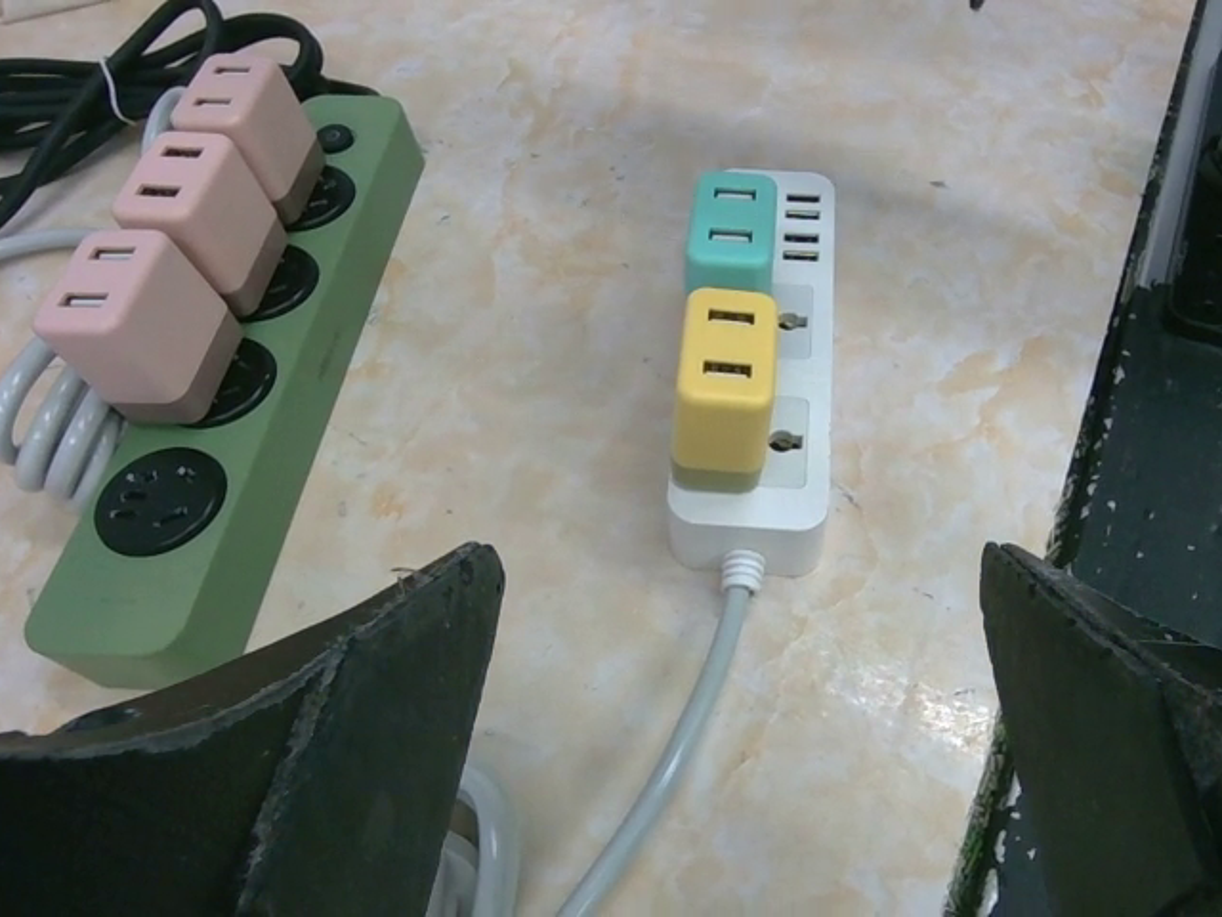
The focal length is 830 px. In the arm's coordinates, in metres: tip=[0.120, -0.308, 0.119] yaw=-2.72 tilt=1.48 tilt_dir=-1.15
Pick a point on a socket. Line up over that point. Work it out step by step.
Socket: at (142, 619)
Spot straight below the gripper: (743, 738)
Offset right in the picture ≈ -0.165 m
Offset up in the picture ≈ 0.023 m
Picture right, in the arm's axes = (cos(yaw), sin(yaw)) = (cos(-2.72), sin(-2.72)) = (-0.912, -0.409)
Picture up, in the arm's axes = (-sin(yaw), cos(yaw)) = (0.409, -0.912)
Move = offset right × picture right + offset up × picture up = -0.165 × (-0.912, -0.409) + 0.023 × (0.409, -0.912) = (0.160, 0.047) m
New position = tip + move = (0.120, -0.308) + (0.160, 0.047) = (0.280, -0.261) m
Distance to move = √(0.160² + 0.047²) = 0.167 m
Lined up before moving (within 0.02 m)? 0.167 ≥ 0.02, so no
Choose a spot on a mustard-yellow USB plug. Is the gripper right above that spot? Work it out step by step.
Mustard-yellow USB plug: at (732, 333)
Spot straight below the gripper: (743, 738)
Offset right in the picture ≈ -0.002 m
Offset up in the picture ≈ 0.083 m
Picture right, in the arm's axes = (cos(yaw), sin(yaw)) = (cos(-2.72), sin(-2.72)) = (-0.912, -0.409)
Picture up, in the arm's axes = (-sin(yaw), cos(yaw)) = (0.409, -0.912)
Move = offset right × picture right + offset up × picture up = -0.002 × (-0.912, -0.409) + 0.083 × (0.409, -0.912) = (0.036, -0.075) m
New position = tip + move = (0.120, -0.308) + (0.036, -0.075) = (0.156, -0.383) m
Distance to move = √(0.036² + (-0.075)²) = 0.083 m
Lined up (within 0.02 m)? 0.083 ≥ 0.02, so no
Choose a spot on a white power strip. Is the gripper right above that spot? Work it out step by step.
White power strip: at (766, 520)
Spot straight below the gripper: (743, 738)
Offset right in the picture ≈ 0.007 m
Offset up in the picture ≈ 0.053 m
Picture right, in the arm's axes = (cos(yaw), sin(yaw)) = (cos(-2.72), sin(-2.72)) = (-0.912, -0.409)
Picture up, in the arm's axes = (-sin(yaw), cos(yaw)) = (0.409, -0.912)
Move = offset right × picture right + offset up × picture up = 0.007 × (-0.912, -0.409) + 0.053 × (0.409, -0.912) = (0.015, -0.051) m
New position = tip + move = (0.120, -0.308) + (0.015, -0.051) = (0.135, -0.359) m
Distance to move = √(0.015² + (-0.051)²) = 0.053 m
Lined up (within 0.02 m)? 0.053 ≥ 0.02, so no
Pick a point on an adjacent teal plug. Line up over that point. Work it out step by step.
Adjacent teal plug: at (732, 214)
Spot straight below the gripper: (743, 738)
Offset right in the picture ≈ -0.002 m
Offset up in the picture ≈ 0.128 m
Picture right, in the arm's axes = (cos(yaw), sin(yaw)) = (cos(-2.72), sin(-2.72)) = (-0.912, -0.409)
Picture up, in the arm's axes = (-sin(yaw), cos(yaw)) = (0.409, -0.912)
Move = offset right × picture right + offset up × picture up = -0.002 × (-0.912, -0.409) + 0.128 × (0.409, -0.912) = (0.054, -0.116) m
New position = tip + move = (0.120, -0.308) + (0.054, -0.116) = (0.174, -0.424) m
Distance to move = √(0.054² + (-0.116)²) = 0.128 m
Lined up before moving (within 0.02 m)? 0.128 ≥ 0.02, so no
